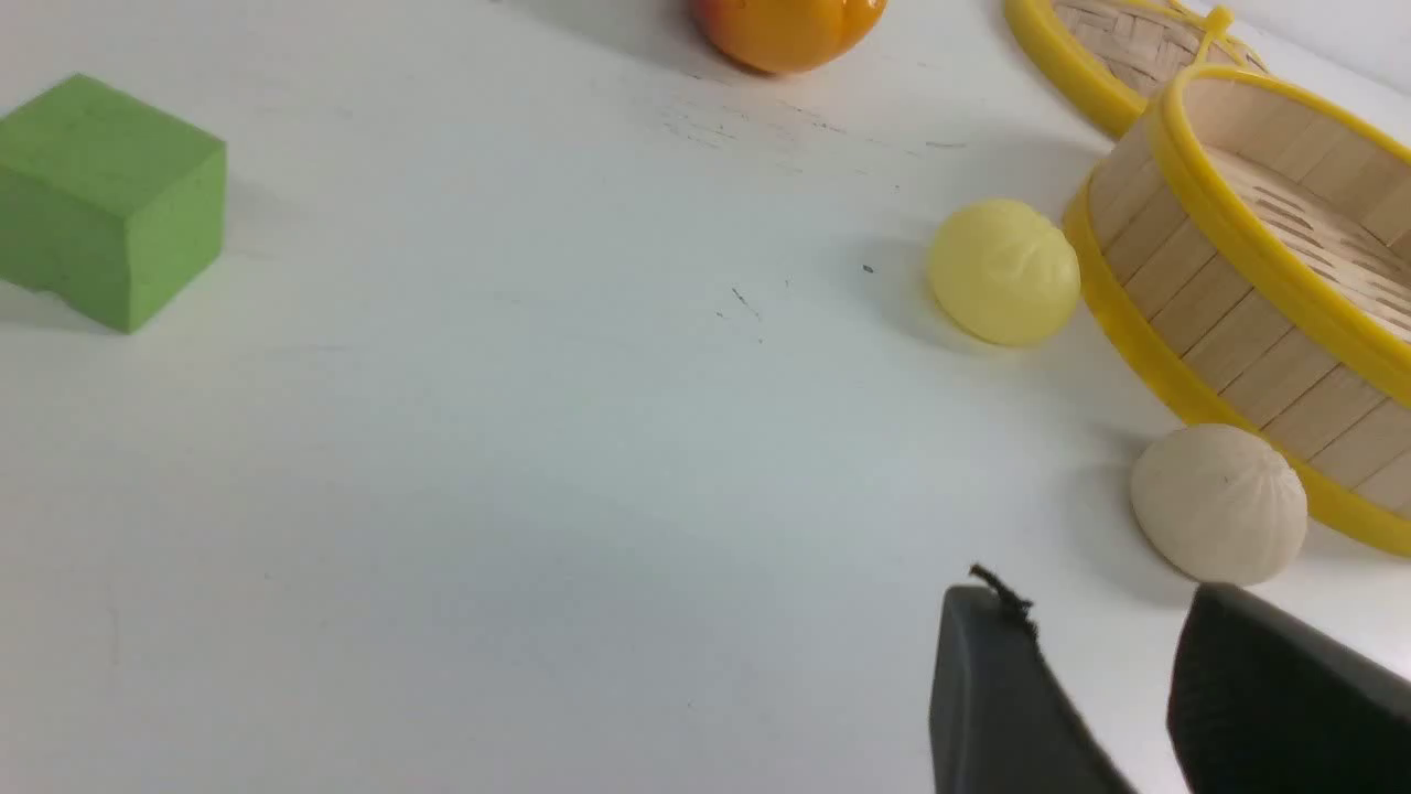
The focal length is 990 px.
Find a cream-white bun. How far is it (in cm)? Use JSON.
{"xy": [1218, 504], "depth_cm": 29.3}
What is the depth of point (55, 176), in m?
0.20
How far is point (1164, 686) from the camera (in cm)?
11.5
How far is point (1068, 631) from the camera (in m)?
0.27
